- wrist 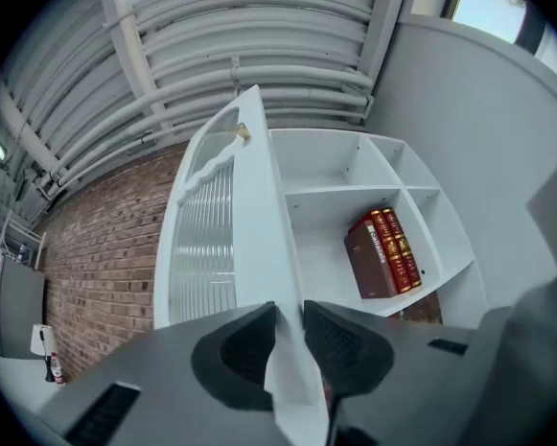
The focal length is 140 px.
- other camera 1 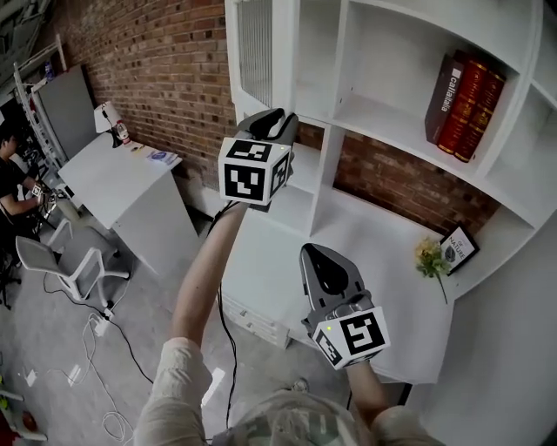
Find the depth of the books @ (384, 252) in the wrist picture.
~360 mm.
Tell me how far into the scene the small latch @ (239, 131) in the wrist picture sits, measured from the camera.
~166 mm.
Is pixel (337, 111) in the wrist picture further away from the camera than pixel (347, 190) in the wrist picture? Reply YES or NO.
YES.
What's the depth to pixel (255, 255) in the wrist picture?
~120 mm.
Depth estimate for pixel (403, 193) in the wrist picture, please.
~371 mm.
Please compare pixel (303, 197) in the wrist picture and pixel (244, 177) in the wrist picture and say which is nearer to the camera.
Pixel (244, 177) in the wrist picture.
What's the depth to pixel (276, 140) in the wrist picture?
~527 mm.
